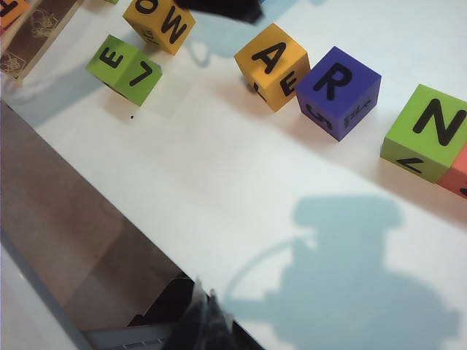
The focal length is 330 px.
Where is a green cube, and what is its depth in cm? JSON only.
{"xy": [119, 63], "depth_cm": 36.3}
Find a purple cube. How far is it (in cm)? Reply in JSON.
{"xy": [338, 92], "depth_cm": 27.7}
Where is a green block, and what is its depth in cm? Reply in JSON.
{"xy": [424, 142], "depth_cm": 24.7}
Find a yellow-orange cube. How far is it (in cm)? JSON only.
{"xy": [273, 62], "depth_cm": 30.5}
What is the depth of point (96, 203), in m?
1.463
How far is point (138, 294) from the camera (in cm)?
129.6
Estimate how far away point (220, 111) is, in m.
0.368
